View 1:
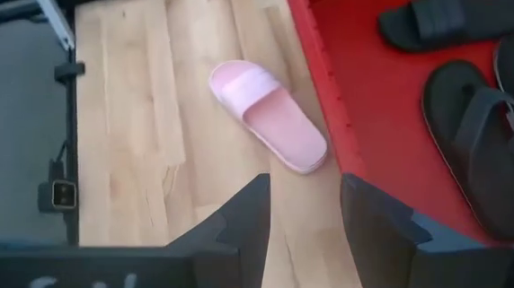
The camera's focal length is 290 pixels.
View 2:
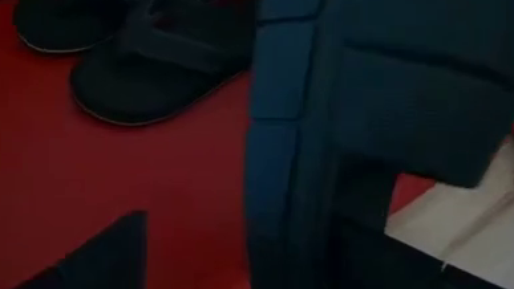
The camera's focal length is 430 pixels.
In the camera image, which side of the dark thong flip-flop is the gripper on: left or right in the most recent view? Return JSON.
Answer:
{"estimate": "right"}
